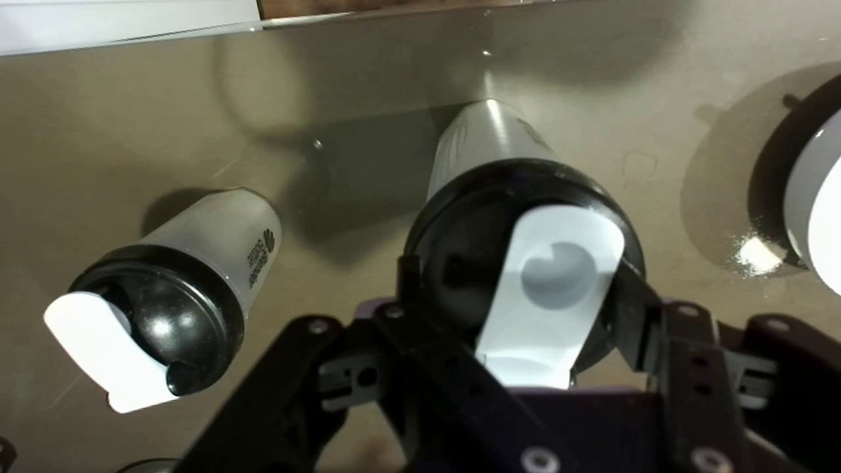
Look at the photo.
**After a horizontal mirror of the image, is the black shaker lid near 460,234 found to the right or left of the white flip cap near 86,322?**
left

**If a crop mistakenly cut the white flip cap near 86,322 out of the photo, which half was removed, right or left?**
left

